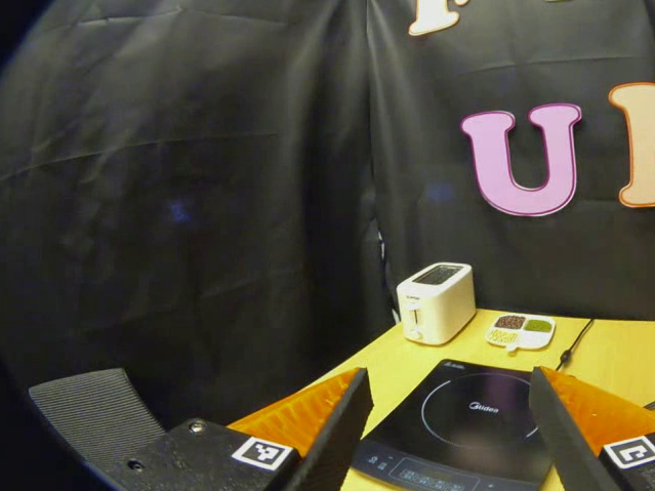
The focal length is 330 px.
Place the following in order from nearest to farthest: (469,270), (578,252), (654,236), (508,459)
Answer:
(508,459), (654,236), (578,252), (469,270)

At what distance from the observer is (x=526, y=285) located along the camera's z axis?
2.381 feet

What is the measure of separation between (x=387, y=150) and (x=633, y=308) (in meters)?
0.873

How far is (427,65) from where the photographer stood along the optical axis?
77.8 centimetres

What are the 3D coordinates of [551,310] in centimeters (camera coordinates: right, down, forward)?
(56.2, 20.5, 68.6)

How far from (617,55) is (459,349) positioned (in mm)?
852

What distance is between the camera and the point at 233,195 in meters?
0.747

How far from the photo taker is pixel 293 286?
82.9cm

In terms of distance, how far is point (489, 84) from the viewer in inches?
25.69

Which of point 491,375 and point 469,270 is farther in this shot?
point 469,270

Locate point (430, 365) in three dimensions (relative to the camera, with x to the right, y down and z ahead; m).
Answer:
(0.199, 0.295, 0.636)

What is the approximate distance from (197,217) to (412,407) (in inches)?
23.68

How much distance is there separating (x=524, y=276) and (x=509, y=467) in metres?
0.589

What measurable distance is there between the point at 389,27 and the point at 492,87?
0.479 metres

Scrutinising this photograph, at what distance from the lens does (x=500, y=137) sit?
674mm

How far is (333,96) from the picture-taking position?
88.6cm

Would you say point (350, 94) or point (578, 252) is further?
point (350, 94)

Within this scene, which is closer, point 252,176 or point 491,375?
point 491,375

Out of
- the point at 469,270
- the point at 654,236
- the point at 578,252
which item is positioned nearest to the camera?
the point at 654,236

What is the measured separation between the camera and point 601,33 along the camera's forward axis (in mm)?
382

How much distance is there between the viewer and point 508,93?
2.033 ft

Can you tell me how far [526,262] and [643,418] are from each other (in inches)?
30.07

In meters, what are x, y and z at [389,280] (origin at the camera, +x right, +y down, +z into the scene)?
(0.204, 0.134, 1.090)
